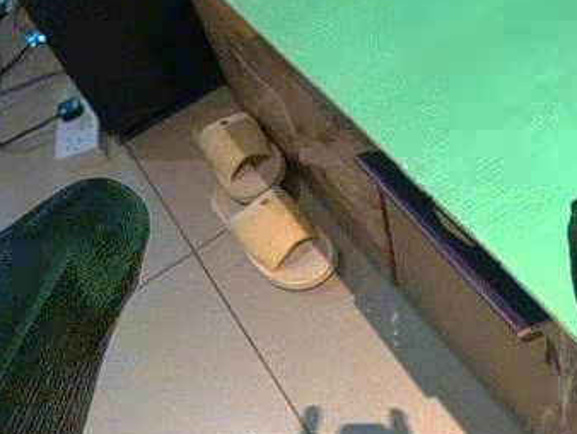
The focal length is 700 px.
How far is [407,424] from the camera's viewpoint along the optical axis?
83.6 cm

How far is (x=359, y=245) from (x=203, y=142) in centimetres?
29.5

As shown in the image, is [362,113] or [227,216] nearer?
[362,113]

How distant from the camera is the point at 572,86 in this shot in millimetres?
327

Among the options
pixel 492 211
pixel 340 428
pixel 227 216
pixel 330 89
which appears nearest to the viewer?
pixel 492 211

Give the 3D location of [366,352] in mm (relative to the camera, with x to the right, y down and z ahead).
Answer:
(99, 170, 891)

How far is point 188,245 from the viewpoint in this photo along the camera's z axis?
3.406ft

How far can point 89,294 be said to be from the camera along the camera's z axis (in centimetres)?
8.5

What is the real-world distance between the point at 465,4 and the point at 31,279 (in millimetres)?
350

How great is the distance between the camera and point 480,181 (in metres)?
0.31

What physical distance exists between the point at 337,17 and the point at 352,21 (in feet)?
0.03

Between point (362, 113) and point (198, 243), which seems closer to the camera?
point (362, 113)

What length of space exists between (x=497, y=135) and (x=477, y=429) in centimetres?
58.2

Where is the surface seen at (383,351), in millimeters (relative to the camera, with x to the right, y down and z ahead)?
(120, 168, 888)

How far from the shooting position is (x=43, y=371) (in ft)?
0.24

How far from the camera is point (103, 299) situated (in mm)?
90

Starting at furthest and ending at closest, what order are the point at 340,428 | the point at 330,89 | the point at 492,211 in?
the point at 340,428 → the point at 330,89 → the point at 492,211

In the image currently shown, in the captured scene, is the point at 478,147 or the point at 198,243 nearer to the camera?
the point at 478,147

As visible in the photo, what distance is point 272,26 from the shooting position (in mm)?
398

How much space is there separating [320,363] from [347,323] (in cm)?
6.2

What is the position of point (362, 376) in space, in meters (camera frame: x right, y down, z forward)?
(0.093, 0.197, 0.876)

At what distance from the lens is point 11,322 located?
0.07 m

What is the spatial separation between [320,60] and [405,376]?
0.58m
